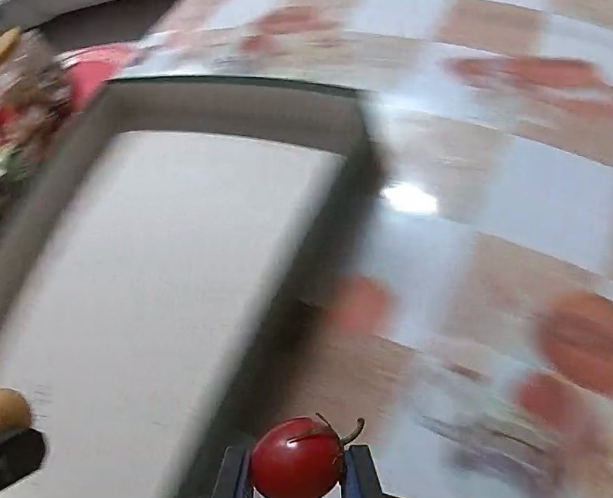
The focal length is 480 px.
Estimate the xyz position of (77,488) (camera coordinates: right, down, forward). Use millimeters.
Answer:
(-120, 119, 202)

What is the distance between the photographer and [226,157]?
27.8 centimetres

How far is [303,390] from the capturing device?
0.653 feet

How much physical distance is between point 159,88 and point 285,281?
0.185 m

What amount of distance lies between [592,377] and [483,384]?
0.156ft

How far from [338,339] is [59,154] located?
0.776 feet

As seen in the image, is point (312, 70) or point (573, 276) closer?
point (573, 276)

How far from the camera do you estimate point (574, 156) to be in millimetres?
214

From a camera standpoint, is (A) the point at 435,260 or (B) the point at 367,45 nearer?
(A) the point at 435,260

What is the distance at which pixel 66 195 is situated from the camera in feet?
1.026

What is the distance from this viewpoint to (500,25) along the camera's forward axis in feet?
0.896

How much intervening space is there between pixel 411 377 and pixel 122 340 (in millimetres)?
150

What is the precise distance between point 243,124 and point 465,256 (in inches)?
6.21

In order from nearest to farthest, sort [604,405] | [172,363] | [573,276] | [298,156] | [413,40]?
[604,405], [573,276], [172,363], [298,156], [413,40]

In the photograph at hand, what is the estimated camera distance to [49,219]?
0.305 meters

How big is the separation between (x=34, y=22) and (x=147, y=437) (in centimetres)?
232.5

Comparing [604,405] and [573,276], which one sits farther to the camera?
[573,276]

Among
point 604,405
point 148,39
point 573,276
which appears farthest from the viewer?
point 148,39

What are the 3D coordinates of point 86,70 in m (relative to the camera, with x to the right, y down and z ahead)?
(-0.425, -0.373, 0.829)

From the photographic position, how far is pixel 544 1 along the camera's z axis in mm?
276

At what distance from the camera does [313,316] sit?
21.4 centimetres

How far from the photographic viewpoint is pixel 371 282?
0.214 metres

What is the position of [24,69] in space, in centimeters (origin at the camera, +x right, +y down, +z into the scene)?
(-46.8, -33.2, 67.0)
